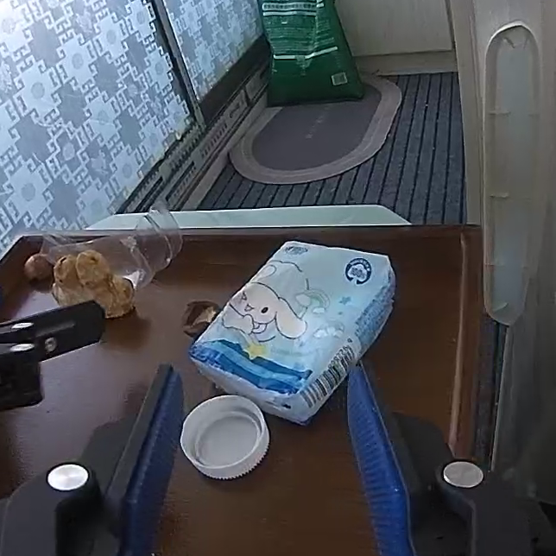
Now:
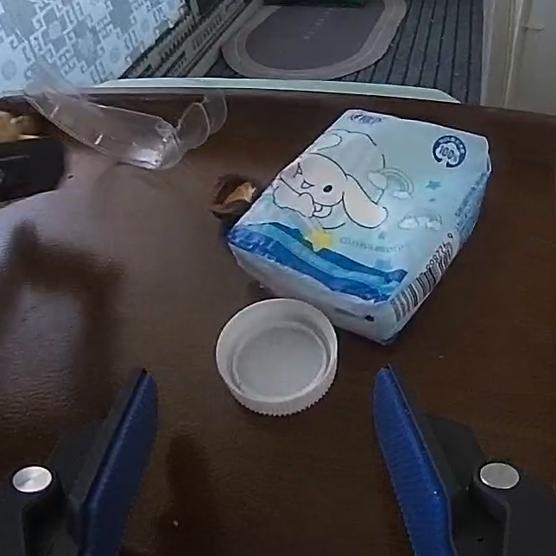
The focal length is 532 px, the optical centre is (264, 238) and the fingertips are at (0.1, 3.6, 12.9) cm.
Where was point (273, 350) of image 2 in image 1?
[223, 432]
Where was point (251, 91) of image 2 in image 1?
[205, 230]
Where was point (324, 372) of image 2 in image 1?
[258, 447]
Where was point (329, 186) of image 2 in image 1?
[265, 308]
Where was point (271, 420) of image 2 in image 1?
[222, 482]
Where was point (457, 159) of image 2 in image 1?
[364, 276]
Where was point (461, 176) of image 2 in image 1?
[366, 291]
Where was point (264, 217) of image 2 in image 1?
[214, 336]
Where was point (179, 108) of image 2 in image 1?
[149, 246]
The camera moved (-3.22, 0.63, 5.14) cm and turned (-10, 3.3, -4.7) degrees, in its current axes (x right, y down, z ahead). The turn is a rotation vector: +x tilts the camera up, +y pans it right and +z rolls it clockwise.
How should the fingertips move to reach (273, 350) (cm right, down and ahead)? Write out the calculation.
Match in image 1: (223, 432)
Lens distortion: small
Without the rotation = (223, 432) rotated by (10, -3.3, 4.7) degrees = (183, 328)
Parallax in x = 183 - 273 = -90 px
Pixels from centre = 183 - 264 = -81 px
Depth = (focal length * move right - pixels from centre * move ahead) / parallax = (532 * (-3.22) - (-81) * 5.14) / (-90) = (-1713.04 - (-416.34)) / (-90) = -1296.7 / (-90) = 14.4 cm
Right of the camera = (x - centre x) * depth / focal length = (273 - 264) * 14.4 / 532 = 0.2 cm
Down from the camera = (y - centre y) * depth / focal length = (350 - 238) * 14.4 / 532 = 3.0 cm
From the fingertips = (right, down, depth) - fingertips = (0.2, 3.0, 14.4) - (0.1, 3.6, 12.9) = (0.1, -0.6, 1.5) cm
Between the fingers? maybe
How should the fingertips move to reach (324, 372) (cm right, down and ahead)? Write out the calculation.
Match in image 1: (258, 447)
Lens distortion: large, but it has little effect on this depth
Without the rotation = (258, 447) rotated by (10, -3.3, 4.7) degrees = (216, 344)
Parallax in x = 216 - 324 = -108 px
Pixels from centre = 216 - 264 = -48 px
Depth = (focal length * move right - pixels from centre * move ahead) / parallax = (532 * (-3.22) - (-48) * 5.14) / (-108) = (-1713.04 - (-246.72)) / (-108) = -1466.32 / (-108) = 13.6 cm
Right of the camera = (x - centre x) * depth / focal length = (324 - 264) * 13.6 / 532 = 1.5 cm
Down from the camera = (y - centre y) * depth / focal length = (372 - 238) * 13.6 / 532 = 3.4 cm
From the fingertips = (right, down, depth) - fingertips = (1.5, 3.4, 13.6) - (0.1, 3.6, 12.9) = (1.4, -0.2, 0.7) cm
Between the fingers? maybe
